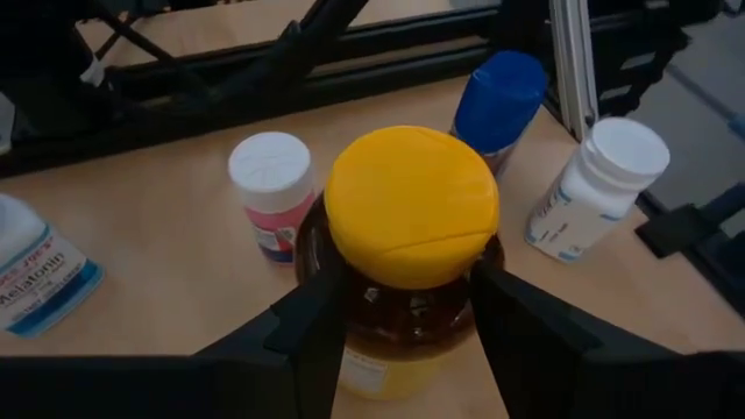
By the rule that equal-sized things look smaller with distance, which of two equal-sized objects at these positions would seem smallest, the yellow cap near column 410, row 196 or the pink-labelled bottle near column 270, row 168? The pink-labelled bottle
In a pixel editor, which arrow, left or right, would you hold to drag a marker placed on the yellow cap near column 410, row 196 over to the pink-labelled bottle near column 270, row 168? Left
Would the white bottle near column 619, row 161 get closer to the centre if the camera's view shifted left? No
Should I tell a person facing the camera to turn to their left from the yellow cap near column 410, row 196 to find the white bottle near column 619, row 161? Yes
